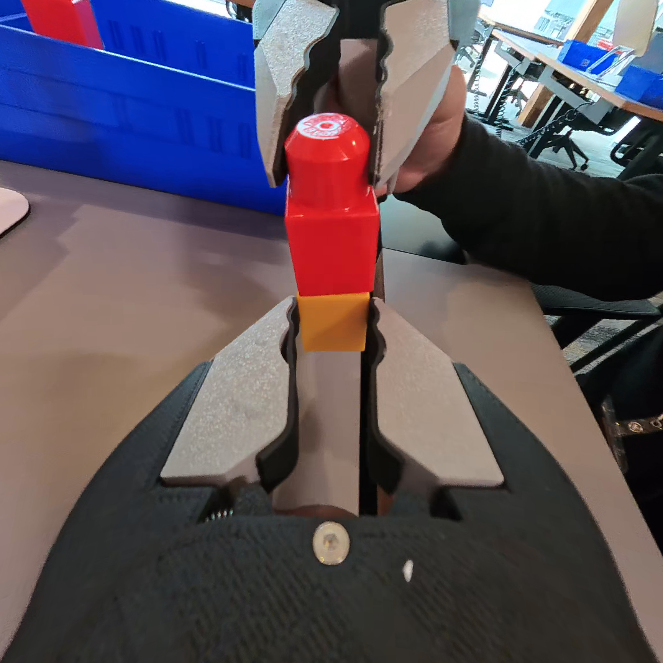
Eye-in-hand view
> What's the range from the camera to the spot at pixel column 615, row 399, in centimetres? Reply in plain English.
The spot at pixel column 615, row 399 lies at roughly 34.2 centimetres from the camera.
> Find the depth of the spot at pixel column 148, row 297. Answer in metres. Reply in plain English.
The z-distance from the camera to the spot at pixel column 148, row 297 is 0.216 metres.
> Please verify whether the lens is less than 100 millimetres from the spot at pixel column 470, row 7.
no
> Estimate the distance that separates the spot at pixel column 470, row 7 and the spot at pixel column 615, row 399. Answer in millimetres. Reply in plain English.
The estimated distance from the spot at pixel column 615, row 399 to the spot at pixel column 470, row 7 is 397 millimetres.
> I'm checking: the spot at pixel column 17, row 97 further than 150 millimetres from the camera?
yes
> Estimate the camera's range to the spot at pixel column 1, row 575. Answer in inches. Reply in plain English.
The range from the camera to the spot at pixel column 1, row 575 is 4.8 inches.
